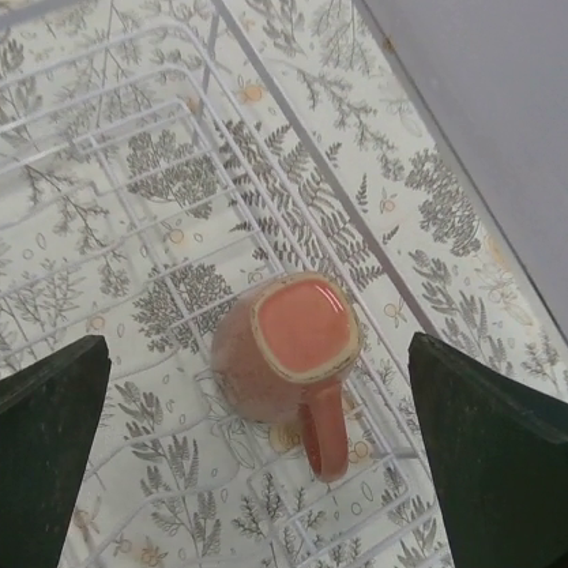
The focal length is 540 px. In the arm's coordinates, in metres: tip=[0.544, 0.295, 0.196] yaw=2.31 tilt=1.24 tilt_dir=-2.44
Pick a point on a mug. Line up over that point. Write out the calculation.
Mug: at (288, 341)
Where the gripper would land: (231, 403)
Offset right in the image ≈ 0.018 m
Offset up in the image ≈ 0.016 m
Image right, in the arm's axes = (cos(yaw), sin(yaw)) = (cos(2.31), sin(2.31)) = (-0.674, 0.739)
Image up, in the arm's axes = (-sin(yaw), cos(yaw)) = (-0.739, -0.674)
Move = offset right × image right + offset up × image up = 0.018 × (-0.674, 0.739) + 0.016 × (-0.739, -0.674) = (-0.024, 0.003) m
Target = tip + move = (0.544, 0.295) + (-0.024, 0.003) = (0.520, 0.298) m
Distance to move = √((-0.024)² + 0.003²) = 0.024 m
Already lined up (within 0.02 m)? 0.024 ≥ 0.02, so no
